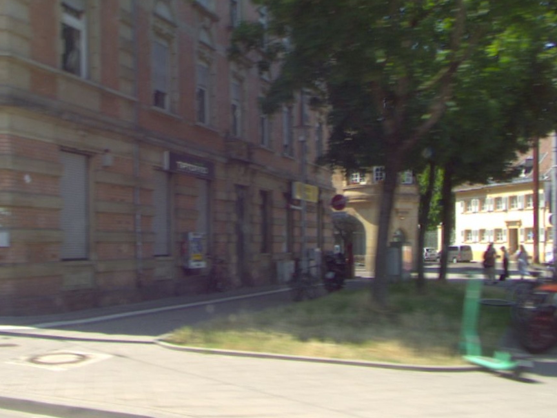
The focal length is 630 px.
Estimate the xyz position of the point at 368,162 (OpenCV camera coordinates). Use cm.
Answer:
(215, -108, 1617)

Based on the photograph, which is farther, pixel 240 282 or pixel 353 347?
pixel 240 282

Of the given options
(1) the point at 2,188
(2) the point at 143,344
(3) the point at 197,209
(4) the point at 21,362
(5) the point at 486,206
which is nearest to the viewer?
(4) the point at 21,362

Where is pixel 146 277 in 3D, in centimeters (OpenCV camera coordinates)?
(-355, 175, 1655)

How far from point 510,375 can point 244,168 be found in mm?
15617

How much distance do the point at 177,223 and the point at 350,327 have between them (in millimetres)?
8854

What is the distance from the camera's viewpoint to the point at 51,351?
8.32 meters

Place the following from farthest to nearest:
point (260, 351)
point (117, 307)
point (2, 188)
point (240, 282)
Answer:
point (240, 282) → point (117, 307) → point (2, 188) → point (260, 351)

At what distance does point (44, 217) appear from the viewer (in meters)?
12.7

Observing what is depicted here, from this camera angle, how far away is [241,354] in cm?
829

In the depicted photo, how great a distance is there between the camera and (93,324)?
10.9 m

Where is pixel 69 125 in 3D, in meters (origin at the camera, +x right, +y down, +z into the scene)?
(-4.56, -1.77, 13.44)

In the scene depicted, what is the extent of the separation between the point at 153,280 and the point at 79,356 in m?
9.32

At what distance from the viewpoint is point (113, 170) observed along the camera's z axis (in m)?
15.1

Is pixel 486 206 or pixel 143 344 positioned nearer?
pixel 143 344

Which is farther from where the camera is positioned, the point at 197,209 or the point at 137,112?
the point at 197,209

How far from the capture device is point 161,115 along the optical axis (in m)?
17.5

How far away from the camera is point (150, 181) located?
16.7 m

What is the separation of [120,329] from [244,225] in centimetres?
1279

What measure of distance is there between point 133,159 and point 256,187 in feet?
27.7

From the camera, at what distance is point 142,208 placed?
16.4 metres

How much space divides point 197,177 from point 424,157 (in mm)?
7090

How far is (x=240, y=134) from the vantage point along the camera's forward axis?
76.1 feet
